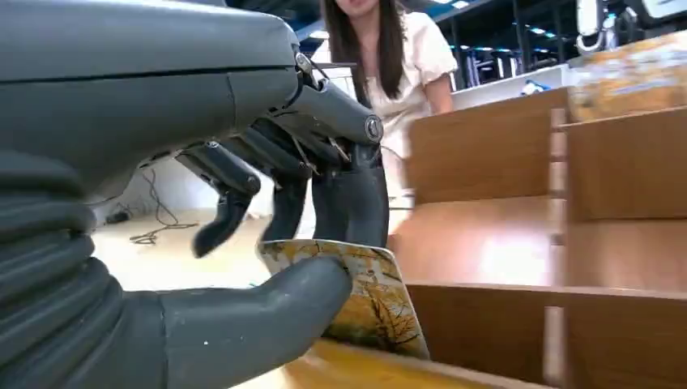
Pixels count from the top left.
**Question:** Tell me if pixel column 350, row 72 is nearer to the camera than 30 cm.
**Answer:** No.

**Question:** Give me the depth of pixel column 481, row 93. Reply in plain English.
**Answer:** It's about 240 cm away.

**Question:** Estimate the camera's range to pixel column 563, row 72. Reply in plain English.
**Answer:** Estimated at 212 cm.

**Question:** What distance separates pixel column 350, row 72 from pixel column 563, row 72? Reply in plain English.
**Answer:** Around 207 cm, point to point.

